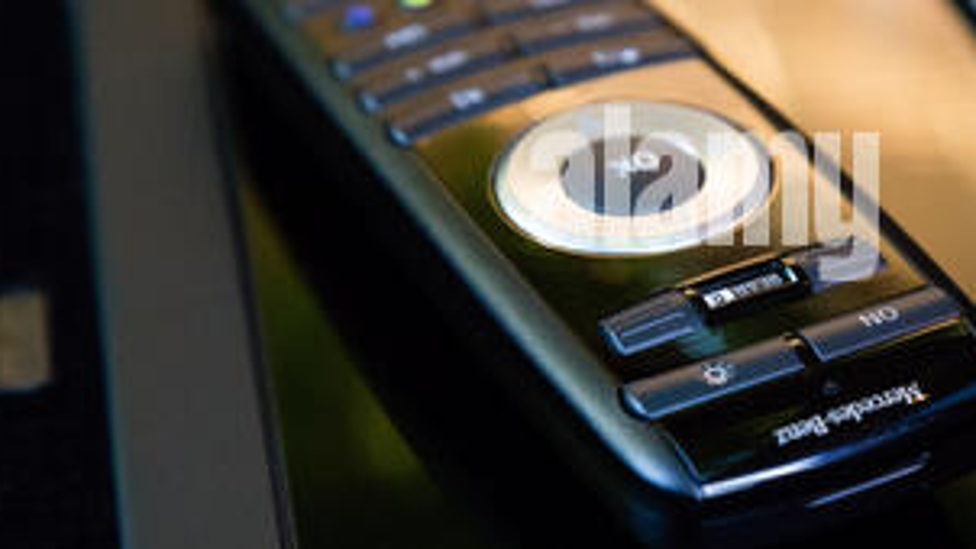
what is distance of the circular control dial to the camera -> 28.2 centimeters.
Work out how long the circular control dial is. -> 3.1 centimeters.
